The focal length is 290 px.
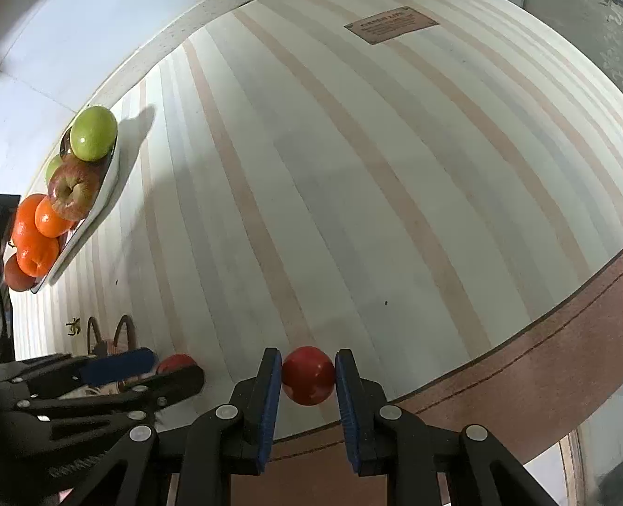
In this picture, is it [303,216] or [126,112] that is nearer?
[303,216]

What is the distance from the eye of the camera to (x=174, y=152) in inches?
8.91

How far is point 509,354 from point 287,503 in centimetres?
15.3

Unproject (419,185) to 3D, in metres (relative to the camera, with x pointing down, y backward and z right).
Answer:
(-0.039, -0.150, 0.060)

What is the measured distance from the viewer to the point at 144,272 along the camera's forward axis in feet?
0.67

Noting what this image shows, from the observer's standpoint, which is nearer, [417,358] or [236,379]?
[417,358]

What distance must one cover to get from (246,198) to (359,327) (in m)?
0.11

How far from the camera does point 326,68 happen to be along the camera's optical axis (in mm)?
196

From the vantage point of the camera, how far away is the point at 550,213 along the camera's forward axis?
0.12 meters

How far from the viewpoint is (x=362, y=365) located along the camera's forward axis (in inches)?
5.35

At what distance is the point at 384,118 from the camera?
0.17 metres

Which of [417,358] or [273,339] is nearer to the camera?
[417,358]

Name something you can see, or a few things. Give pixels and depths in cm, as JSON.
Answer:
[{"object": "red apple", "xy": [74, 190], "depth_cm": 20.0}, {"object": "small red fruit", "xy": [308, 375], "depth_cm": 10.7}, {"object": "striped mat", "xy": [356, 177], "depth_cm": 16.3}, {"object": "white plate", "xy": [107, 184], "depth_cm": 22.6}]

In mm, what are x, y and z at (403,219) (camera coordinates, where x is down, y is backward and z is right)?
(-19, -149, 49)

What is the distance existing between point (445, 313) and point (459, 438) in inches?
3.01

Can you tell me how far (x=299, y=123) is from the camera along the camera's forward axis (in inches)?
7.37

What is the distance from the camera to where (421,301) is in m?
0.14

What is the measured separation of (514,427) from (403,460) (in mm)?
104
